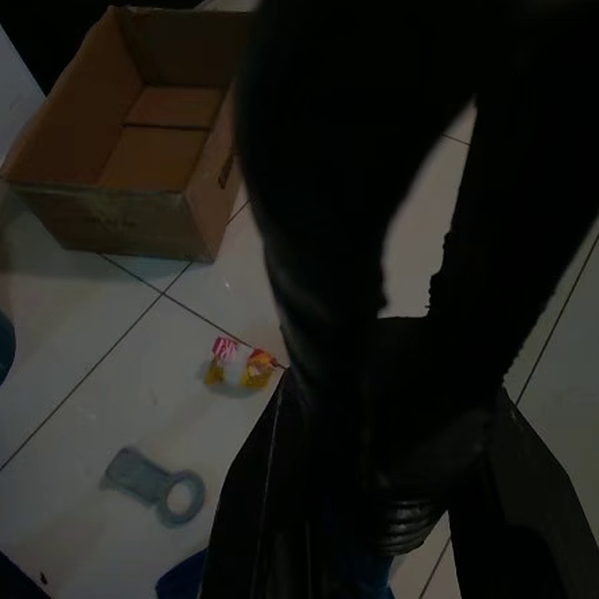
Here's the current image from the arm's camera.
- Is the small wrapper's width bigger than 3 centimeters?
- Yes
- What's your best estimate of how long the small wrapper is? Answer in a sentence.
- I'd put the small wrapper at 8.7 centimeters.
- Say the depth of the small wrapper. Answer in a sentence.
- The camera is 77.2 centimeters from the small wrapper.
